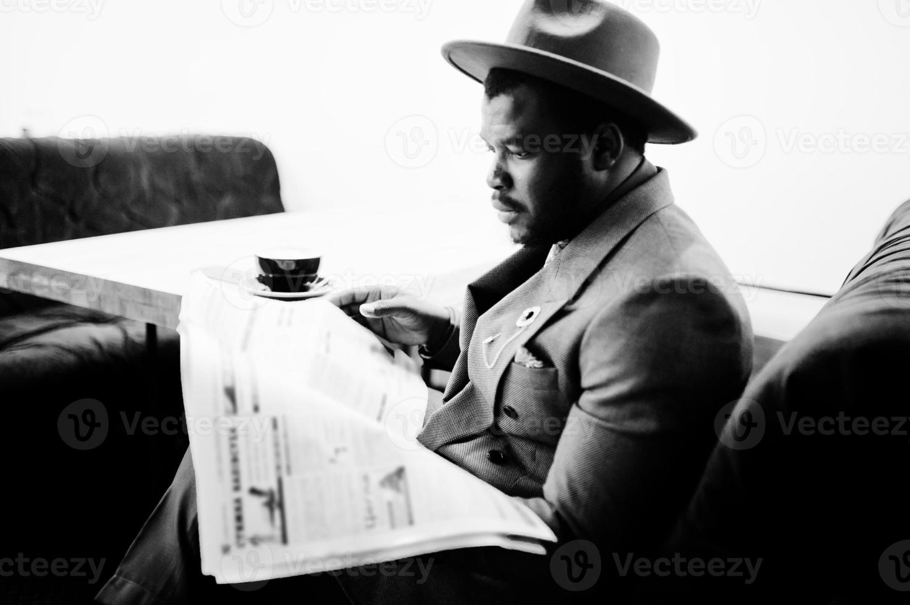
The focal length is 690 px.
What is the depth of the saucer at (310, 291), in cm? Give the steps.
Edge pixels: (246, 290), (333, 287)
True span: about 15.1 cm
Span in pixels = sqrt((333 - 246)^2 + (290 - 287)^2) = 87 px
Depth = focal length * true span / span in pixels = 690 * 15.1 / 87 = 119.8 cm
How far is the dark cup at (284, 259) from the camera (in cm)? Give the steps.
Edge pixels: (257, 261), (321, 261)
True span: about 11.3 cm
Span in pixels = 321 - 257 = 64 px
Depth = focal length * true span / span in pixels = 690 * 11.3 / 64 = 121.8 cm
